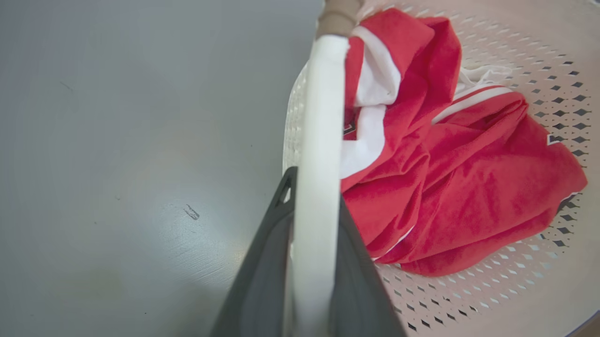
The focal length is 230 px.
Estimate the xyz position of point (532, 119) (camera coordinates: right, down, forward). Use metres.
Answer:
(0.229, -0.040, 0.211)

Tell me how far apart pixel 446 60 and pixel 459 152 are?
0.09m

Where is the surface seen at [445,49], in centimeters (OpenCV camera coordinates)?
(8.6, -6.5, 13.0)

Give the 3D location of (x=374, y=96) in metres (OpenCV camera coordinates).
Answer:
(0.042, -0.036, 0.126)

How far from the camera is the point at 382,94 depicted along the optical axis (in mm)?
126

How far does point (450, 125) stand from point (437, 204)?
0.233 feet

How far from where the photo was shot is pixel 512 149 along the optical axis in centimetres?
20.8

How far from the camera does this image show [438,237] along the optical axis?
0.19 meters

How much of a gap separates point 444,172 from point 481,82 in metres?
0.09

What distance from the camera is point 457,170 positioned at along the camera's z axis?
0.638 feet

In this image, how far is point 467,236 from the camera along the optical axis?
0.606ft

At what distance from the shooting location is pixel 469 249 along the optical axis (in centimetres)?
19.3

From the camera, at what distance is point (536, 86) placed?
7.60 inches

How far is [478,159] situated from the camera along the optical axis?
0.20 m

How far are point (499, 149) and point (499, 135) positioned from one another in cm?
1.5

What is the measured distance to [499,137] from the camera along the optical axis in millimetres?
200
